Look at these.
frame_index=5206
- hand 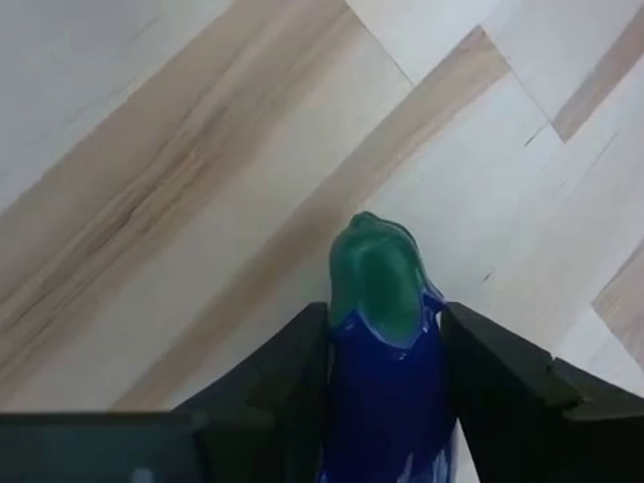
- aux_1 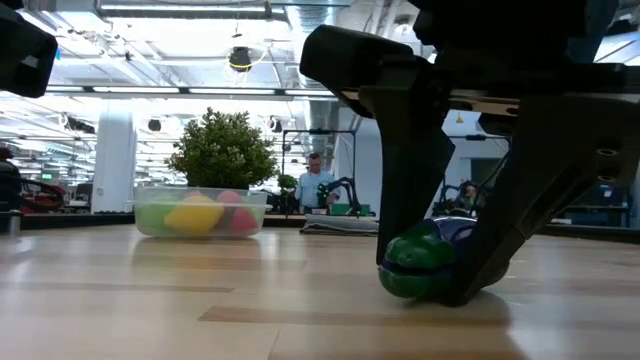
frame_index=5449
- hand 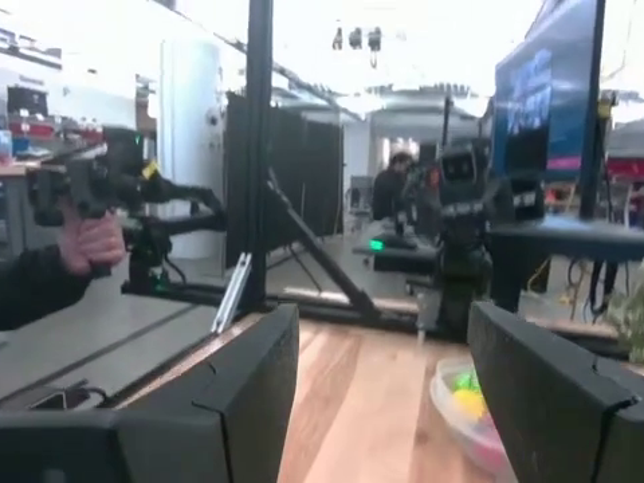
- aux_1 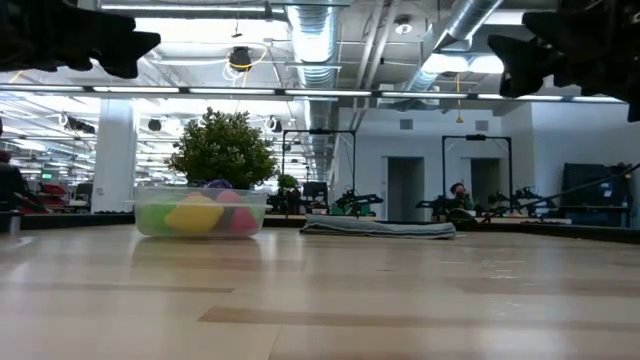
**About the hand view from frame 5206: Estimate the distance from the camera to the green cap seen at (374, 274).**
0.085 meters

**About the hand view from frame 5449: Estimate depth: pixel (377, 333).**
0.717 meters

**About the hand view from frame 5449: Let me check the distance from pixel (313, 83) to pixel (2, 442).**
4.817 meters

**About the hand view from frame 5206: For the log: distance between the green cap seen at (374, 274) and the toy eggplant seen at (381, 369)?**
0.018 meters

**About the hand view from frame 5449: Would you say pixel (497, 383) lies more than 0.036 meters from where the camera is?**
yep

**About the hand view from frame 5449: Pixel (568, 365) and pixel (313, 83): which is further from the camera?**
pixel (313, 83)

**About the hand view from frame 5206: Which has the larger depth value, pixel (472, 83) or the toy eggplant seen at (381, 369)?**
pixel (472, 83)

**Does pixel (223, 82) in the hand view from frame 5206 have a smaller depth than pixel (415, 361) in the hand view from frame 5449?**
yep

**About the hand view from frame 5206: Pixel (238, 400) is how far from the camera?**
0.061 meters

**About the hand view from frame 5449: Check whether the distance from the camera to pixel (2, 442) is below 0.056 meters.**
yep

